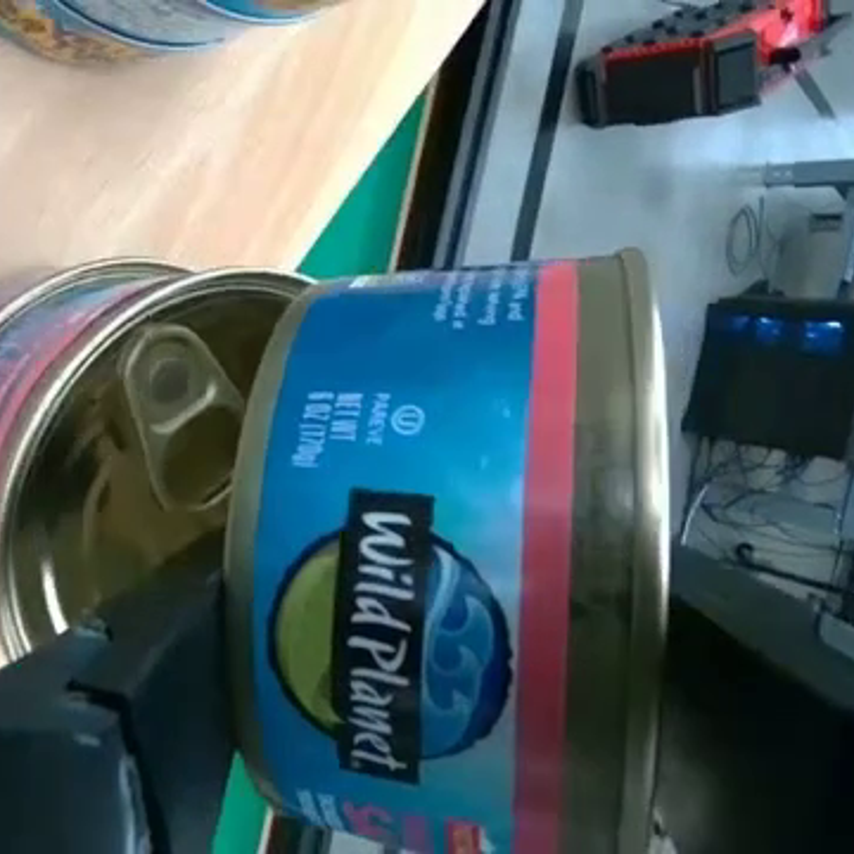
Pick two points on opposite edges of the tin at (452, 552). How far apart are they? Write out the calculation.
Actual span ≈ 4.6 cm
Edge pixels: (226, 552), (665, 552)
Span in the image = 665 - 226 = 439 px
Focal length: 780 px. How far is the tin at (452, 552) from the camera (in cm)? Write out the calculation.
Distance from the camera = focal length × actual span / span in the image = 780 × 4.6 / 439 = 8.2 cm
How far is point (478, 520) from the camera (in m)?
0.080
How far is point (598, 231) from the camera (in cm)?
224.6
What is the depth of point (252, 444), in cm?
9.1
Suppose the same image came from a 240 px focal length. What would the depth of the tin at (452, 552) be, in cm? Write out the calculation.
Distance from the camera = focal length × actual span / span in the image = 240 × 4.6 / 439 = 2.5 cm
